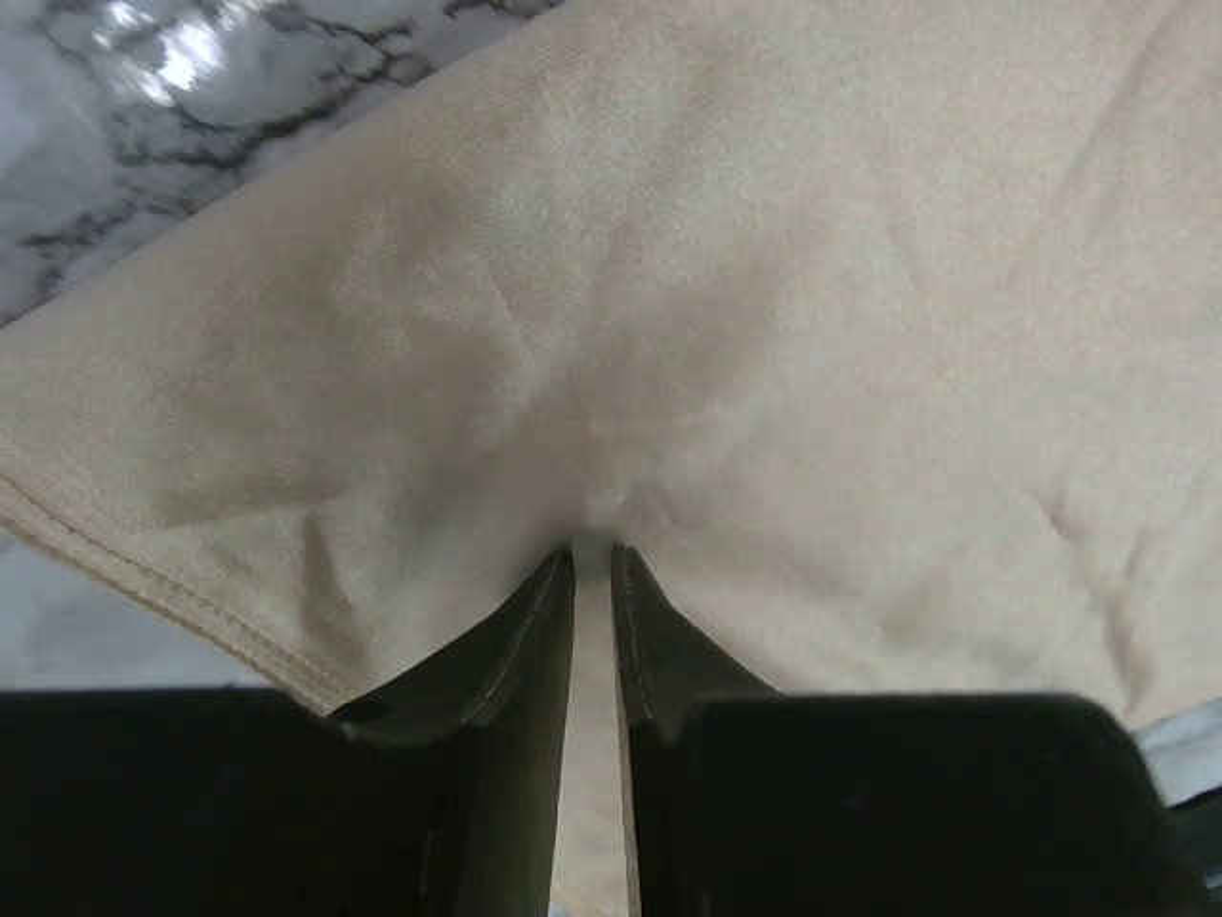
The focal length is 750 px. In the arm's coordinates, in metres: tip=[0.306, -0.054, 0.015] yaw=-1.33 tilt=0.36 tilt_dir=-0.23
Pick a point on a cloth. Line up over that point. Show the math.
Cloth: at (816, 300)
Where the gripper would land: (582, 555)
Offset right in the picture ≈ 0.041 m
Offset up in the picture ≈ 0.051 m
Picture right, in the arm's axes = (cos(yaw), sin(yaw)) = (cos(-1.33), sin(-1.33)) = (0.238, -0.971)
Picture up, in the arm's axes = (-sin(yaw), cos(yaw)) = (0.971, 0.238)
Move = offset right × picture right + offset up × picture up = 0.041 × (0.238, -0.971) + 0.051 × (0.971, 0.238) = (0.059, -0.028) m
Goal = tip + move = (0.306, -0.054) + (0.059, -0.028) = (0.365, -0.082) m
Length of the move = √(0.059² + (-0.028)²) = 0.065 m
Lined up before moving (within 0.02 m)? 0.065 ≥ 0.02, so no
